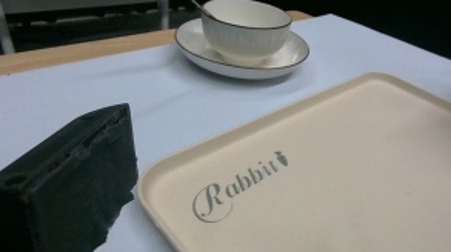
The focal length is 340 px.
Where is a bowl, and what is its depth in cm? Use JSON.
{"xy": [254, 29], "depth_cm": 38.2}
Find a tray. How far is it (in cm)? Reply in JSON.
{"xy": [316, 202], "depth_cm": 26.6}
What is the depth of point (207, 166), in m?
0.279
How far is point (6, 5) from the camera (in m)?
1.439
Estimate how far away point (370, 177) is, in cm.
30.1
